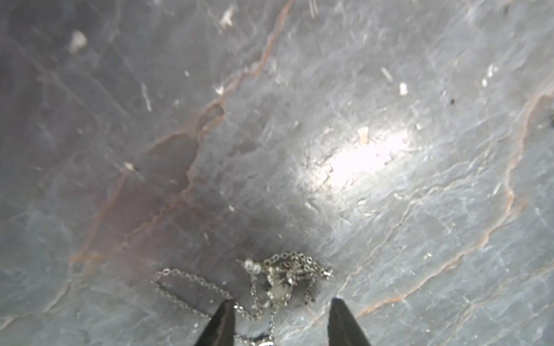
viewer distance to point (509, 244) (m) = 0.109
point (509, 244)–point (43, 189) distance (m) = 0.181
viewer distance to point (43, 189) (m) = 0.080
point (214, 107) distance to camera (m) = 0.078
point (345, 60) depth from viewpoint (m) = 0.079
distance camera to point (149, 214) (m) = 0.086
